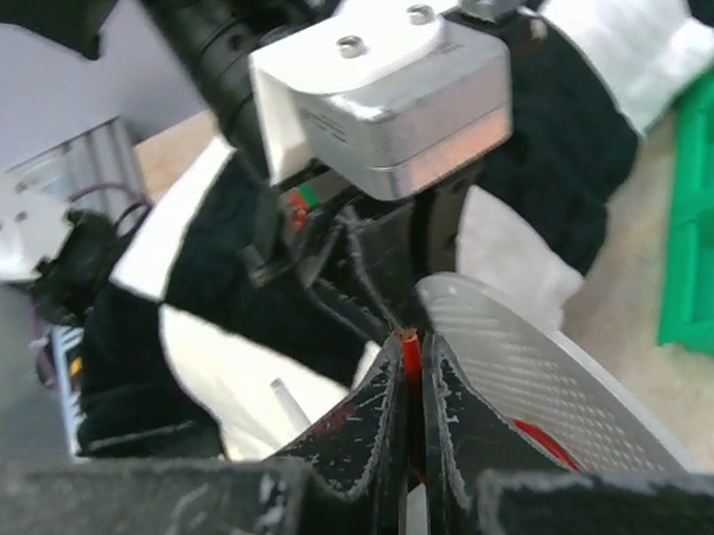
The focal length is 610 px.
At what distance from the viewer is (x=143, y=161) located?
2.487ft

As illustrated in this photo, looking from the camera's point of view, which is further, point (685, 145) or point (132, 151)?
point (132, 151)

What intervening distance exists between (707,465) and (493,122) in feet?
1.296

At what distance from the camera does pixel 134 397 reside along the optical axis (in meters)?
0.525

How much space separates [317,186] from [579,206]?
306 millimetres

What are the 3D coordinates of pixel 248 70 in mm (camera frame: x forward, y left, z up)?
(216, 37, 68)

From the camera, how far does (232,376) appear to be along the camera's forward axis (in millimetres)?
404

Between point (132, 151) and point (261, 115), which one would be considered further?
point (132, 151)

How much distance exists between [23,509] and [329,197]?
0.150 meters

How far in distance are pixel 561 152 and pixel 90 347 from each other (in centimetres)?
40.7

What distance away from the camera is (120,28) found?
28.53 inches

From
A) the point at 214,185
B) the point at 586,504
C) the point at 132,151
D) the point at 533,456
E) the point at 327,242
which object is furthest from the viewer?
the point at 132,151

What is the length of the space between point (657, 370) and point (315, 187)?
1.282 ft

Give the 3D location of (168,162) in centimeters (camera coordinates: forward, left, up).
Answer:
(74.5, 21.9, 12.4)

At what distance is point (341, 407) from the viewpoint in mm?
100

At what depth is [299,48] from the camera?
139 millimetres

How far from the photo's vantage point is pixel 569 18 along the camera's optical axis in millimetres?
435

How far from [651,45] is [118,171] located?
1.956ft

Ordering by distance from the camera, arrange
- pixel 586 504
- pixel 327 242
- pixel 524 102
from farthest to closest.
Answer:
pixel 524 102
pixel 327 242
pixel 586 504

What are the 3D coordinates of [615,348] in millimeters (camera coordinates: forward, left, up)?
(477, -214, -67)

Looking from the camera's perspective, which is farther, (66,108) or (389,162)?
(66,108)

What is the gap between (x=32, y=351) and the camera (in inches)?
25.58

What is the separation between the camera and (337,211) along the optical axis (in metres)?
0.186
